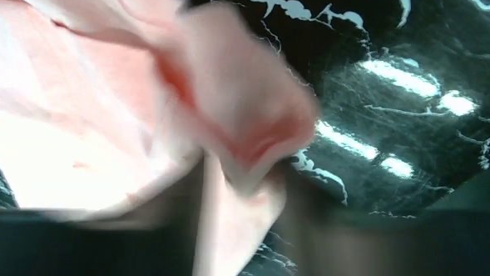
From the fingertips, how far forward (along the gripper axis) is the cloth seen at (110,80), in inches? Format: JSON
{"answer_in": 2.9}

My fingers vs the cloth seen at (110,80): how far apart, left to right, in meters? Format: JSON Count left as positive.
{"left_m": 0.090}

